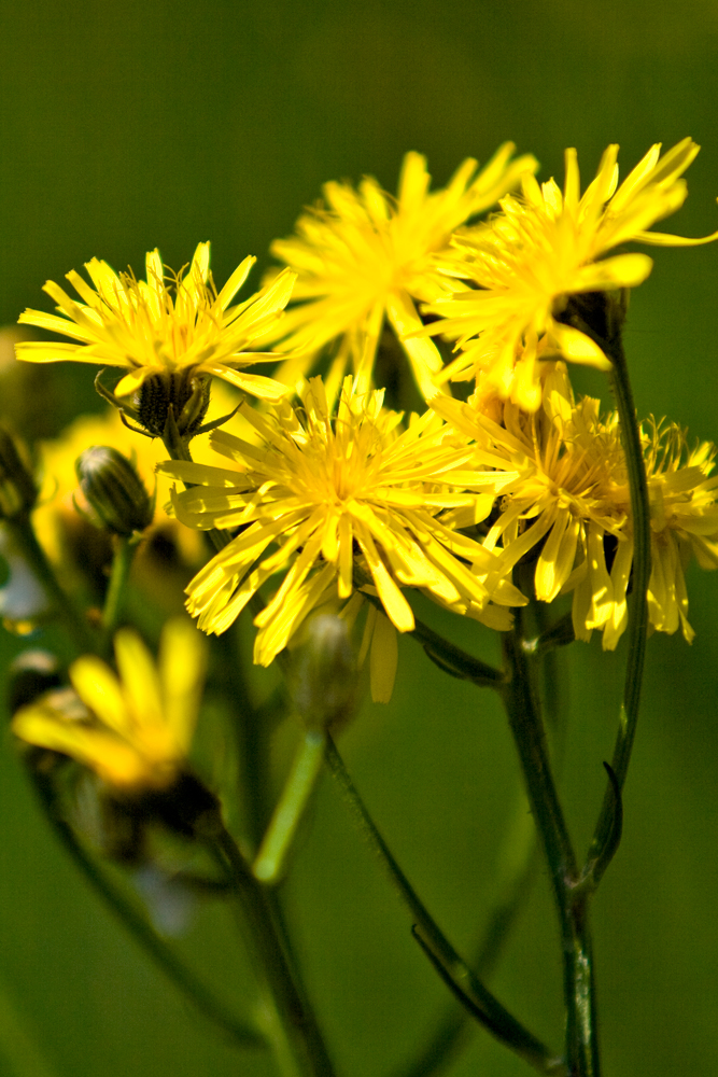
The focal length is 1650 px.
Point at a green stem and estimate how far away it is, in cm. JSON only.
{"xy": [637, 598], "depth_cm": 11.2}
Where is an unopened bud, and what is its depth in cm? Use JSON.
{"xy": [325, 673], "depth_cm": 12.4}
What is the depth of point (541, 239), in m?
0.12
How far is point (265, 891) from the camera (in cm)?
12.8
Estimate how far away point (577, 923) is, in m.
0.12
